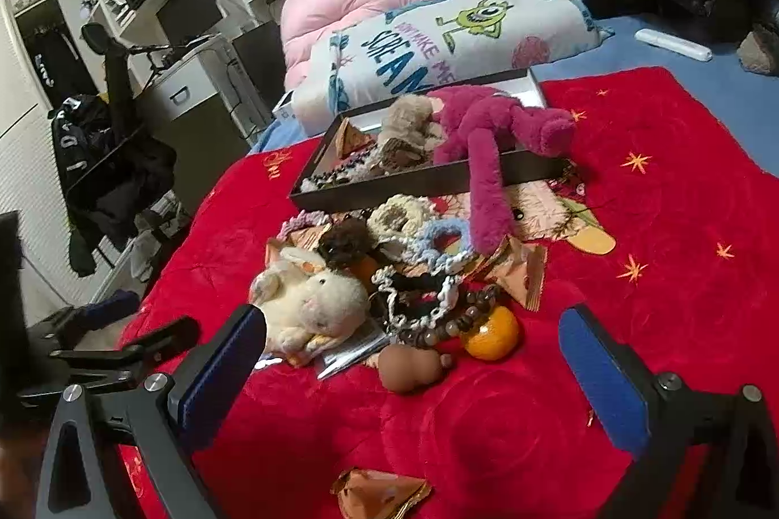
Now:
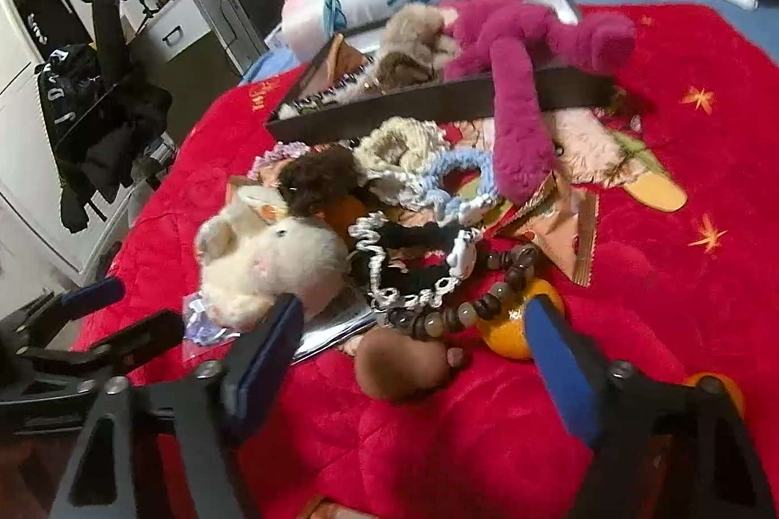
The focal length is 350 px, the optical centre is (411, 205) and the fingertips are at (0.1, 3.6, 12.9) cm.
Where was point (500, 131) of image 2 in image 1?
[474, 206]
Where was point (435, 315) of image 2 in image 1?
[431, 331]
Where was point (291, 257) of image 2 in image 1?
[331, 298]
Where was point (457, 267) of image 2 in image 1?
[445, 301]
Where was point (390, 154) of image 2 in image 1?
[394, 222]
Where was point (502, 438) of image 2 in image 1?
[480, 413]
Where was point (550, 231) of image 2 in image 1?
[507, 274]
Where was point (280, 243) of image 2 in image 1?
[322, 289]
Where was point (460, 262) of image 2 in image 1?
[446, 297]
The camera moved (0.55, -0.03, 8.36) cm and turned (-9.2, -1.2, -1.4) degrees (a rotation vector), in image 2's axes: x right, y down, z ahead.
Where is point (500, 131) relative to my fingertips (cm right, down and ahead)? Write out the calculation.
In image 1: (474, 206)
Lens distortion: too large to triangulate
Depth by eye: about 19.6 cm
Right of the camera: about 5.2 cm
Down from the camera: about -4.3 cm
From the fingertips = (right, down, depth) - fingertips = (5.2, -4.3, 19.6) - (0.1, 3.6, 12.9) = (5.1, -7.9, 6.7) cm
Between the fingers? no
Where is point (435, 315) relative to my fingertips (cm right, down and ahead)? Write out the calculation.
In image 1: (431, 331)
Lens distortion: too large to triangulate
Depth by eye: about 14.2 cm
Right of the camera = (x - centre x) * depth / focal length = (435 - 411) * 14.2 / 350 = 1.0 cm
Down from the camera = (y - centre y) * depth / focal length = (315 - 205) * 14.2 / 350 = 4.5 cm
From the fingertips = (right, down, depth) - fingertips = (1.0, 4.5, 14.2) - (0.1, 3.6, 12.9) = (0.9, 0.9, 1.3) cm
Between the fingers? maybe
